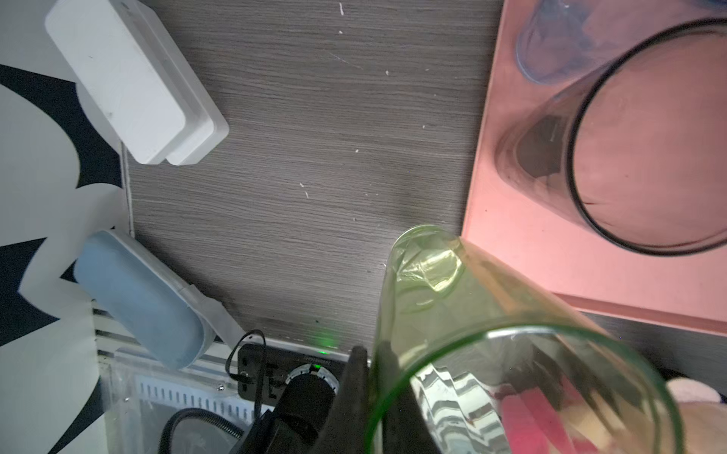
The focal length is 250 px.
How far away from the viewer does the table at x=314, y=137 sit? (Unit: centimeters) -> 26.0
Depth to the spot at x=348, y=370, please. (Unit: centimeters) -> 7.9
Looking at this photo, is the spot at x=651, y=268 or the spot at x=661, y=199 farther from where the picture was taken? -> spot at x=651, y=268
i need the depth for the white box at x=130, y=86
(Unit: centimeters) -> 21.8
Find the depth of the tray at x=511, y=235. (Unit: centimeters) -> 25.0
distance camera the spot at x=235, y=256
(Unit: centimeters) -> 29.8
